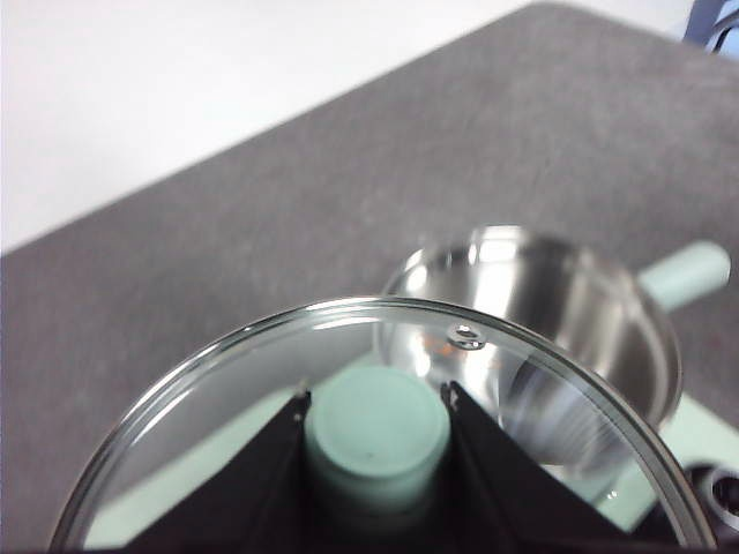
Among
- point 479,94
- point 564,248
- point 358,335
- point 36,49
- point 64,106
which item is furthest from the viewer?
point 479,94

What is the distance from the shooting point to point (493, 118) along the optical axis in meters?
0.662

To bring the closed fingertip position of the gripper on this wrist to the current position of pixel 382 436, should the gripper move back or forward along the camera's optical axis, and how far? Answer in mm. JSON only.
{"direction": "back", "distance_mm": 32}

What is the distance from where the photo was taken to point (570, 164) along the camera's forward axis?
0.595 m

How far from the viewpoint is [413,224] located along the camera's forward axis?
0.543 meters

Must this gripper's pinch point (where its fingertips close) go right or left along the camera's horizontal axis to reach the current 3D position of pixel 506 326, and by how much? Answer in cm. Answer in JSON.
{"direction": "right", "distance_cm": 4.3}

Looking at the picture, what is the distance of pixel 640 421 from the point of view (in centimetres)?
15.0

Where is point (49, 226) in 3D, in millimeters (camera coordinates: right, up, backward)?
(-349, 54, -559)

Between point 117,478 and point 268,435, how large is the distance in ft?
0.238

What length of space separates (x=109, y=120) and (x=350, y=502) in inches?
21.75

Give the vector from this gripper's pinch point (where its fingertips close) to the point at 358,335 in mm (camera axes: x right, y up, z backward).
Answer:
(-7, 7, -48)

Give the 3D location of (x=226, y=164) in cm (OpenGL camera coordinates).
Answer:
(-18.0, 13.5, -62.4)

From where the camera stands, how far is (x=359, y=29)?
2.239 feet

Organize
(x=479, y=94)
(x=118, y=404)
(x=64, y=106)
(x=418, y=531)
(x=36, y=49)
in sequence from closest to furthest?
(x=418, y=531)
(x=118, y=404)
(x=36, y=49)
(x=64, y=106)
(x=479, y=94)

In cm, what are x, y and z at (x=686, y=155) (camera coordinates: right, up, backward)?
(34.7, 13.8, -59.3)

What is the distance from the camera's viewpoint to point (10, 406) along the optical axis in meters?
0.422

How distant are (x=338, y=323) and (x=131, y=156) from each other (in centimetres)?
49.2

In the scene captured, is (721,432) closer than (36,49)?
Yes

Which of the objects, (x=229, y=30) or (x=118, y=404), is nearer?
(x=118, y=404)

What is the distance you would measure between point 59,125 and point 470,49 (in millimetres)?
558

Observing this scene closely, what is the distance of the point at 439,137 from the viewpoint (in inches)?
25.25

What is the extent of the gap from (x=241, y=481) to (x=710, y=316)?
479 millimetres

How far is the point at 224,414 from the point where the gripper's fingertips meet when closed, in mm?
55

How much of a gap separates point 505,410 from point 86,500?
0.121 meters

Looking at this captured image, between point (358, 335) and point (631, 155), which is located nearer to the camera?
point (358, 335)

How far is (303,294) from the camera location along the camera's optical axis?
48.7 cm

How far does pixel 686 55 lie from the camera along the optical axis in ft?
2.421
